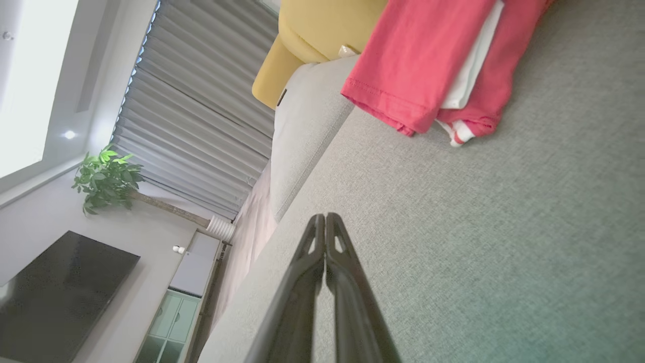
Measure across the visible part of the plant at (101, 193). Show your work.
True span ≈ 76.3 cm
Edge pixels: (93, 214), (117, 157)
Span in pixels = sqrt((117 - 93)^2 + (214 - 157)^2) = 62 px
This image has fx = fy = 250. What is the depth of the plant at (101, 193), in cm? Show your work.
Depth = focal length * true span / span in pixels = 250 * 76.3 / 62 = 307.7 cm
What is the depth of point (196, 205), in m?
4.112
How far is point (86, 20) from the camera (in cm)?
231.7
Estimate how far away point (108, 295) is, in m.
2.150
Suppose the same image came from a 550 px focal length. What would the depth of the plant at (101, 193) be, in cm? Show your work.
Depth = focal length * true span / span in pixels = 550 * 76.3 / 62 = 676.9 cm
